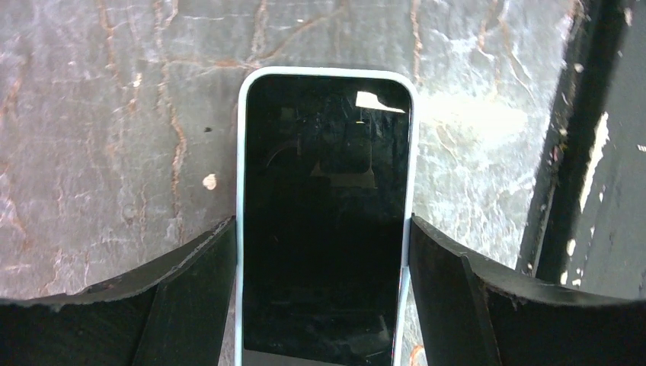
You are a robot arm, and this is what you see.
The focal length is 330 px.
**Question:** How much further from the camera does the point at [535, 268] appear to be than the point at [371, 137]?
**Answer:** The offset in depth of the point at [535, 268] relative to the point at [371, 137] is 2.2 cm.

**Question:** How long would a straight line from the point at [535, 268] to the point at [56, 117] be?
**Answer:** The point at [535, 268] and the point at [56, 117] sit about 23.7 cm from each other.

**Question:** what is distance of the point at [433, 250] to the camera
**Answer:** The distance from the camera to the point at [433, 250] is 11.0 cm.

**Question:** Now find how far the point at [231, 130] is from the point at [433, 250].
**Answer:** Measured in 3D, the distance from the point at [433, 250] to the point at [231, 130] is 10.0 cm.

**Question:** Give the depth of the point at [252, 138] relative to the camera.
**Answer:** From the lens, the point at [252, 138] is about 13.9 cm away.

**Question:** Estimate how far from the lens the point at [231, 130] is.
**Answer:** From the viewpoint of this photo, the point at [231, 130] is 15.0 cm away.

